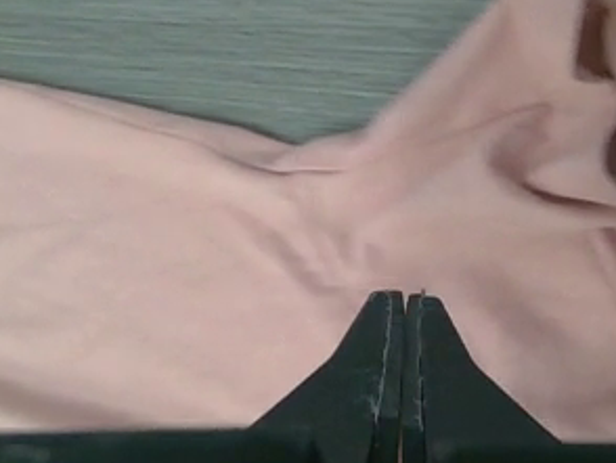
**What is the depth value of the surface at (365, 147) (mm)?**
281 mm or so.

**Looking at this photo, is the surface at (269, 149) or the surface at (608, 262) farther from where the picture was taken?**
Looks like the surface at (269, 149).

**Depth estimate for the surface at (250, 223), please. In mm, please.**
Roughly 312 mm from the viewpoint.

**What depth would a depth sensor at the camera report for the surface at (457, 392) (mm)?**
It's about 93 mm away.

